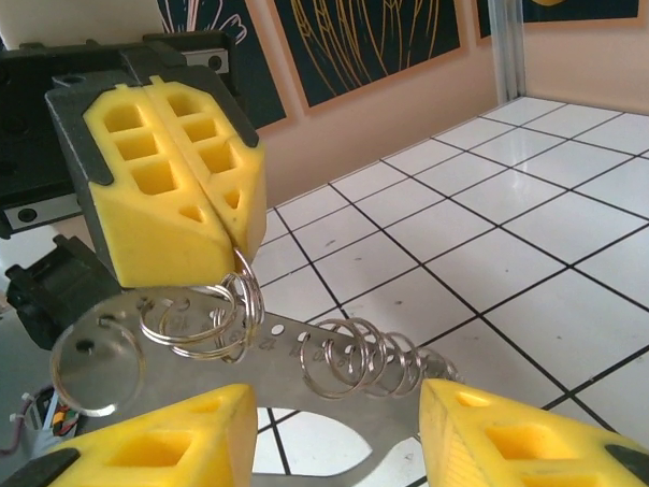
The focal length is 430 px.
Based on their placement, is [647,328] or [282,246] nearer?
[647,328]

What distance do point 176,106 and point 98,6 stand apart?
0.049 m

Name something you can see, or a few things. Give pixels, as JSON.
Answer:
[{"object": "keyring", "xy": [306, 356]}]

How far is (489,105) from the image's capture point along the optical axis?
844mm

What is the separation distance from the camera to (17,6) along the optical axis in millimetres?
131

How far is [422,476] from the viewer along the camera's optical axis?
0.898ft

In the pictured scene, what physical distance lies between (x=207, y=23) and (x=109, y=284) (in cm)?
43.9

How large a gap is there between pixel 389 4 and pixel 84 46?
69.2 centimetres

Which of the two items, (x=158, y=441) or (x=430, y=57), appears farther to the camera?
(x=430, y=57)

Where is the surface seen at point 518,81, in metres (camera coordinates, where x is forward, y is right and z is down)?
(0.817, 0.376, -0.314)

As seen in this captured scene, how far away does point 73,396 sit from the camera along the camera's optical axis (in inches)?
4.08

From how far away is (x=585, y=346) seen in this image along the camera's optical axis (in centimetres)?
31.5

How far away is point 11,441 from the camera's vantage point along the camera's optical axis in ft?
1.402

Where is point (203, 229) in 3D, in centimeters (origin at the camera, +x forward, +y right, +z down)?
(10.7, -3.1, -0.4)

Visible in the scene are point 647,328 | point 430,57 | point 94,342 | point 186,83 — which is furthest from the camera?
point 430,57

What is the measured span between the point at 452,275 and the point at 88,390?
37.5 centimetres

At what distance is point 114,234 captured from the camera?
0.362ft

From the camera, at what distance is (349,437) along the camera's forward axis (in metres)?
0.315
